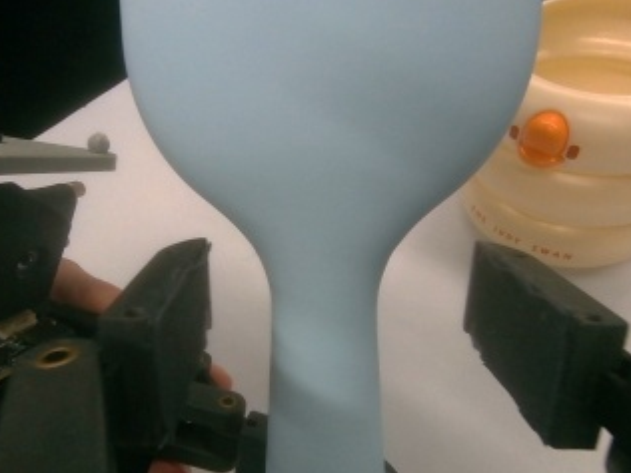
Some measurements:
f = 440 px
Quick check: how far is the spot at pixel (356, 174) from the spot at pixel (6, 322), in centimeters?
10.3

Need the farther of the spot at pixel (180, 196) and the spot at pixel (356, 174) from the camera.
spot at pixel (180, 196)

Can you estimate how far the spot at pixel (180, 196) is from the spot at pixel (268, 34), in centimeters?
25.4

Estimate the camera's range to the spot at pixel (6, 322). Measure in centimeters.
11.4

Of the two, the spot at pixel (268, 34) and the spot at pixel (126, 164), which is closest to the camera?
spot at pixel (268, 34)

